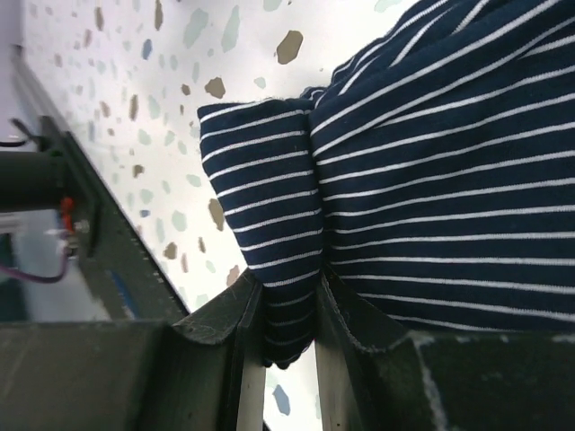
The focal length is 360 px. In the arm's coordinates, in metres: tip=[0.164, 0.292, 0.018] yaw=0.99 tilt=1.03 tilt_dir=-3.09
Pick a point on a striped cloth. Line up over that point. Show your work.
Striped cloth: pixel (420, 174)
Going straight down, the gripper lands at: (310, 259)
Gap right in the picture ≈ 0.054 m
Gap up in the picture ≈ 0.037 m
Picture right, in the arm's axes = (cos(yaw), sin(yaw)) = (cos(0.99), sin(0.99)) = (0.549, 0.836)
Picture up, in the arm's axes = (-sin(yaw), cos(yaw)) = (-0.836, 0.549)
Move = gap right × picture right + gap up × picture up = 0.054 × (0.549, 0.836) + 0.037 × (-0.836, 0.549) = (-0.001, 0.065) m
Goal = tip + move = (0.164, 0.292) + (-0.001, 0.065) = (0.163, 0.357) m
Distance to move = √((-0.001)² + 0.065²) = 0.065 m
Lined up already (within 0.02 m)? 0.065 ≥ 0.02, so no
